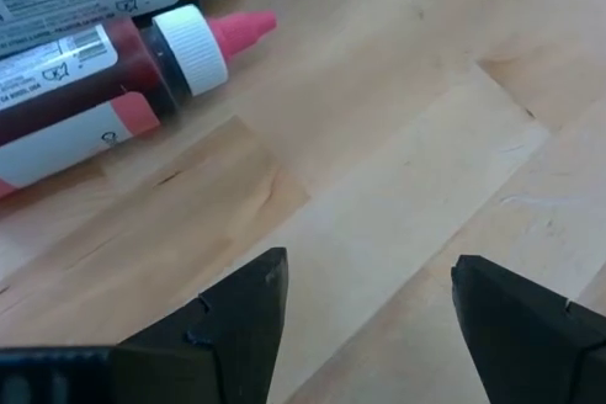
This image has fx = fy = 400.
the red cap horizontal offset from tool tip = left 43 mm
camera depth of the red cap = 137 mm
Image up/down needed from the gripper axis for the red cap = up
